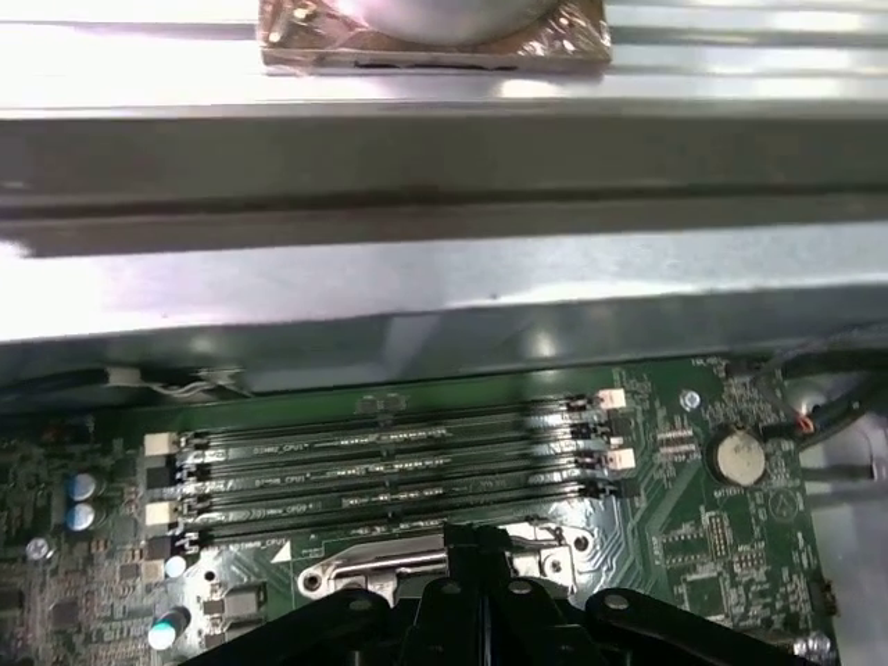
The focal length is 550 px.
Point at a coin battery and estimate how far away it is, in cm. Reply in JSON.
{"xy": [734, 455], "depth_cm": 20.7}
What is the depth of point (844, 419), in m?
0.231
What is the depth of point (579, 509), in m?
0.200
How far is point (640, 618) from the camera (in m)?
0.103
